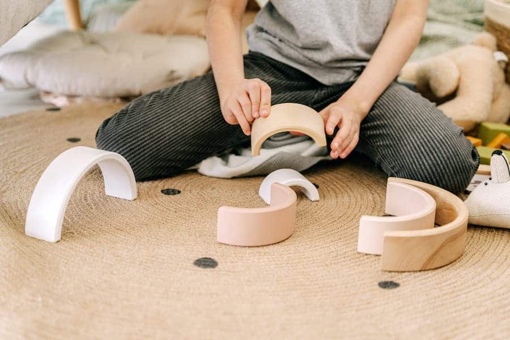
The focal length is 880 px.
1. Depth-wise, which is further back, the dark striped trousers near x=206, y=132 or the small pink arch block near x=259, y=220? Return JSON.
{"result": "dark striped trousers"}
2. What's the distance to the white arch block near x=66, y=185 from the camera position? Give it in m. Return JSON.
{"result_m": 1.089}
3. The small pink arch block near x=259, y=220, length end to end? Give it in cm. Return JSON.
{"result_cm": 10.5}
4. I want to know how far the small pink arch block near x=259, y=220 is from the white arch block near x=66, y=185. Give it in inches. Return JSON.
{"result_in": 9.6}
